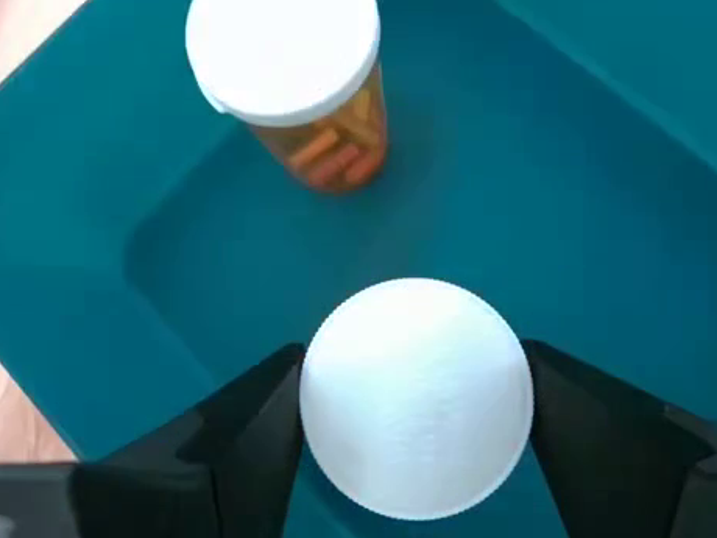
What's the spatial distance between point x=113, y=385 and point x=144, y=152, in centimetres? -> approximately 7.6 cm
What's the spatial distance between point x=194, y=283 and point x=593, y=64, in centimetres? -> approximately 15.8 cm
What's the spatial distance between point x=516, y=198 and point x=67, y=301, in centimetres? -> approximately 14.3 cm
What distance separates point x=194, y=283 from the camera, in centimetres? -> approximately 17.8 cm
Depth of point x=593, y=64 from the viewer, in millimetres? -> approximately 173 mm
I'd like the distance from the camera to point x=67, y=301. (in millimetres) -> approximately 146 mm
